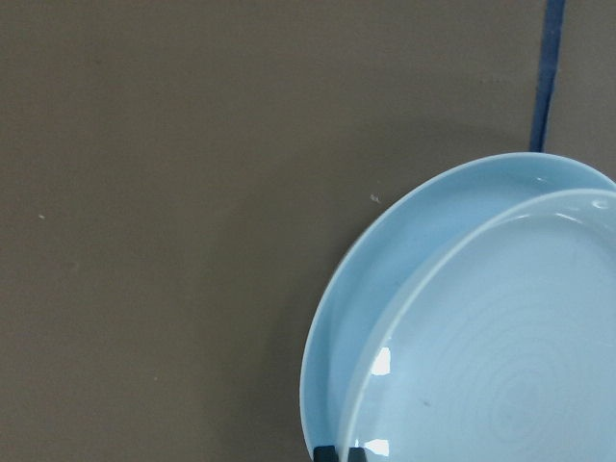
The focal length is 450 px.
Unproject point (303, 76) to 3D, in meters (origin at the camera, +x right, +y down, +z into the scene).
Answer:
(-0.001, -0.063, 0.174)

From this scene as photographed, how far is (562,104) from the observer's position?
0.679 ft

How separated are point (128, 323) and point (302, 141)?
0.098m

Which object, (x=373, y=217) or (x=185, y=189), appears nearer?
(x=185, y=189)

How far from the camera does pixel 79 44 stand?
15.3 centimetres

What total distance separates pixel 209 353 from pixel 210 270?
0.114 ft

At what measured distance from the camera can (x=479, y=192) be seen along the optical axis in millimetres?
190

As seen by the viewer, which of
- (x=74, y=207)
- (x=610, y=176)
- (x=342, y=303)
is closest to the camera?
(x=74, y=207)

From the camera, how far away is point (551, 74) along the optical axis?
0.202m

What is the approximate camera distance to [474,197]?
189mm

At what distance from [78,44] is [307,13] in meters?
0.082

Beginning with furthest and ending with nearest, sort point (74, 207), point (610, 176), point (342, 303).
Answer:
point (610, 176) → point (342, 303) → point (74, 207)

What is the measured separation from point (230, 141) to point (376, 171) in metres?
0.061

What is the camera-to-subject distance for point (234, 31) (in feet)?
0.541

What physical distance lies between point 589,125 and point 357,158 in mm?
117

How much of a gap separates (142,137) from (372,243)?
0.097 m

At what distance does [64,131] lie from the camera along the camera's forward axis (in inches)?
6.17

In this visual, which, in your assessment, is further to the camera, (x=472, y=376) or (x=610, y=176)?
(x=610, y=176)

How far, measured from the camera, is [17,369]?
16.7 cm

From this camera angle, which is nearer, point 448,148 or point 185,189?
point 185,189

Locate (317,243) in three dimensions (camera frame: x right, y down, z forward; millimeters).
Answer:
(4, 1, 188)

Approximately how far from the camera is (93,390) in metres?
0.176

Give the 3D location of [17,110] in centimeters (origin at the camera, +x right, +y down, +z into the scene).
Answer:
(-9.7, -4.4, 15.2)
